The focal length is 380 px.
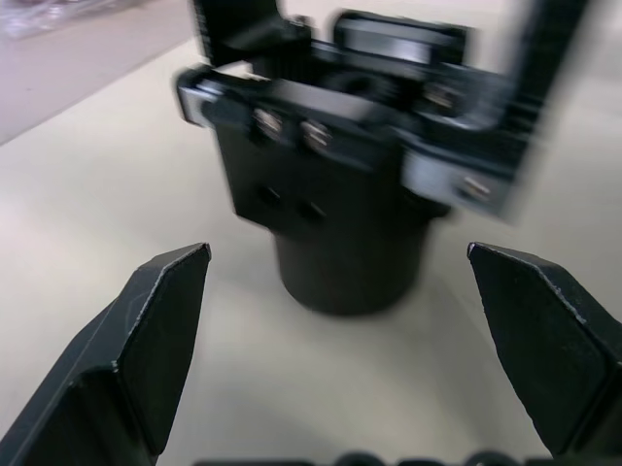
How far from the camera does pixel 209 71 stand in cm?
8.8

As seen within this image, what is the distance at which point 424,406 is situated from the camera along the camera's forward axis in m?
0.10

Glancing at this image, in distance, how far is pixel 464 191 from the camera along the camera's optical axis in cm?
7.8

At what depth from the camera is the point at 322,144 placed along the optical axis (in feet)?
0.24

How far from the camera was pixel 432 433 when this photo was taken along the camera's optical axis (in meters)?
0.09

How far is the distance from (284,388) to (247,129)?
6.7 cm

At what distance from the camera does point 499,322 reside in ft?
0.28

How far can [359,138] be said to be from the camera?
0.07 m

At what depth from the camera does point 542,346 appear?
0.07 m

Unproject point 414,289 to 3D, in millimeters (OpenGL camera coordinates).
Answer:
(33, -18, -119)

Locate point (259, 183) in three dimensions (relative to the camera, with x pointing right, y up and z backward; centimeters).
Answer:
(-1.1, 1.1, -8.8)

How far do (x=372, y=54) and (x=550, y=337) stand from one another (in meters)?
0.07

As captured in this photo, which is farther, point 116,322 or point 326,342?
point 326,342

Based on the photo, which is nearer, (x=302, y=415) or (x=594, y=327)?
(x=594, y=327)

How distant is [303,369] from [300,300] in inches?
0.83

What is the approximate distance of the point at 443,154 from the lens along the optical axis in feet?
0.24

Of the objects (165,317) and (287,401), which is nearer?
(165,317)

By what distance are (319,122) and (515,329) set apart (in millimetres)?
59

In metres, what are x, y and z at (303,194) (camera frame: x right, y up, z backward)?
(-0.001, 0.008, -0.083)

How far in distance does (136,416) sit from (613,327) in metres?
0.08

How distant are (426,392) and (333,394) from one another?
0.02 m
